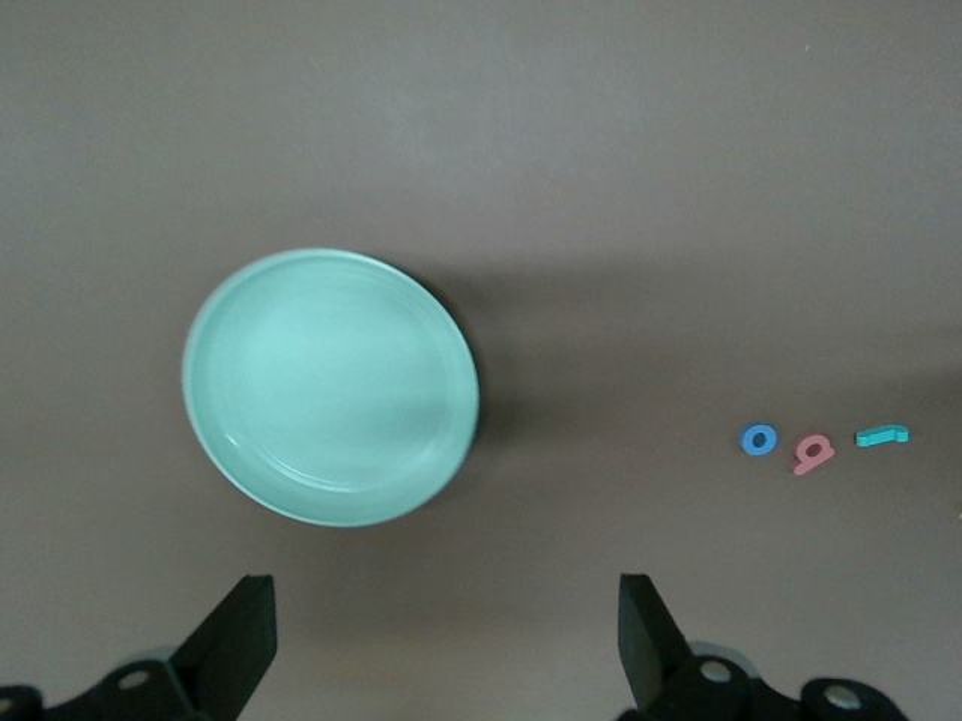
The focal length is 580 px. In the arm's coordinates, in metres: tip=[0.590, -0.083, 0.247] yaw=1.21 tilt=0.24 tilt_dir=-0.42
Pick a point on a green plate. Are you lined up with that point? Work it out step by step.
Green plate: at (332, 376)
Spot straight below the gripper: (475, 336)
Offset right in the image ≈ -0.102 m
Offset up in the image ≈ -0.026 m
Image right, in the arm's axes = (cos(yaw), sin(yaw)) = (cos(1.21), sin(1.21)) = (0.353, 0.936)
Image up, in the arm's axes = (-sin(yaw), cos(yaw)) = (-0.936, 0.353)
Move = offset right × image right + offset up × image up = -0.102 × (0.353, 0.936) + (-0.026) × (-0.936, 0.353) = (-0.012, -0.105) m
Goal = tip + move = (0.590, -0.083) + (-0.012, -0.105) = (0.578, -0.188) m
Length of the move = √((-0.012)² + (-0.105)²) = 0.106 m
Lined up (within 0.02 m)? 0.106 ≥ 0.02, so no
